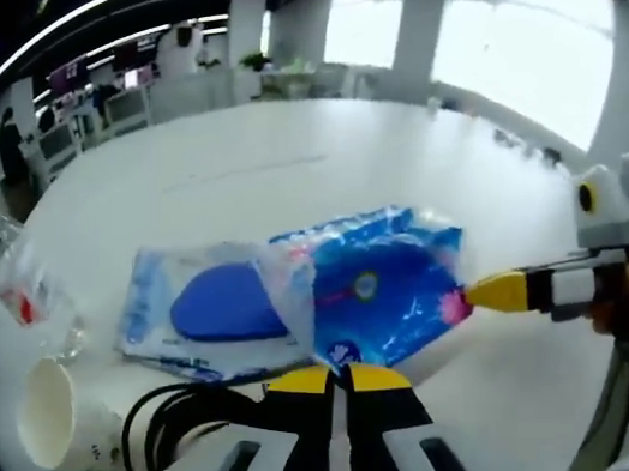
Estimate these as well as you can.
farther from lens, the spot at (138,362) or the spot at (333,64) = the spot at (333,64)
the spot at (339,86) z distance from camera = 259.3cm
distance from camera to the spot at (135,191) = 36.1cm
